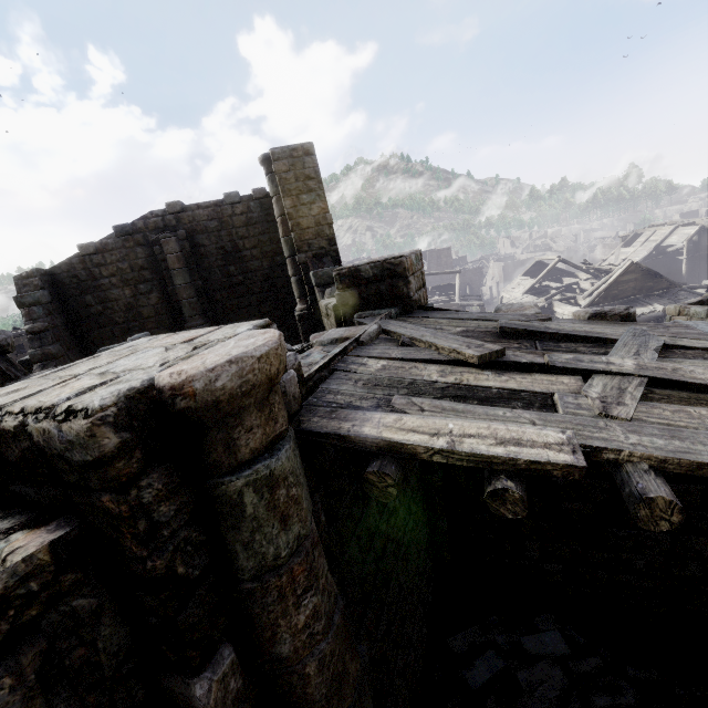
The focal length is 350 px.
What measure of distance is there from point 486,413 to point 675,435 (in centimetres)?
116

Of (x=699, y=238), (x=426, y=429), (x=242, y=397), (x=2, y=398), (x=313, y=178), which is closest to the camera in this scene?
(x=242, y=397)

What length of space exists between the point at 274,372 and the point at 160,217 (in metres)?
15.6

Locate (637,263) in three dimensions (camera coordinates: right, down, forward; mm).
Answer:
(23070, -7330, 28781)

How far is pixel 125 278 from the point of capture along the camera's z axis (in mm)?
14445

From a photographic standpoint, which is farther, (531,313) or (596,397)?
(531,313)

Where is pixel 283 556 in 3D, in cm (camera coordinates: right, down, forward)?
(-38, 108, 189)

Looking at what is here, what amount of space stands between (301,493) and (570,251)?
284ft

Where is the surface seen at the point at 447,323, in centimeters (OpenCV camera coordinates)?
(138, -45, 522)

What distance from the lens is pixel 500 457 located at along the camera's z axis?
2.07m

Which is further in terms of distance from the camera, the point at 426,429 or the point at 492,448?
the point at 426,429

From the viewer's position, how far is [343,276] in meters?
6.06

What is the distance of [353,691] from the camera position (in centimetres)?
229

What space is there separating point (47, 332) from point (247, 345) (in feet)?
50.0

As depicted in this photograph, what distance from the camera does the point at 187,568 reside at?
1639mm

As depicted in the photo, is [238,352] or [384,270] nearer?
[238,352]

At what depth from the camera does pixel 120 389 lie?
1459mm

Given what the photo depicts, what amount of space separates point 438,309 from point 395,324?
1.34 metres

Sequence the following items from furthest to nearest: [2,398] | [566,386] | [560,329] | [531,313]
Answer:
[531,313], [560,329], [566,386], [2,398]

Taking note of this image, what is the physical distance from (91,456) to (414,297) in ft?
16.9

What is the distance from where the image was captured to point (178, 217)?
47.3 ft

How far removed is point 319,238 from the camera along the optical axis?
11.1 metres

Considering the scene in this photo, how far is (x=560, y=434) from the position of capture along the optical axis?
2207 mm
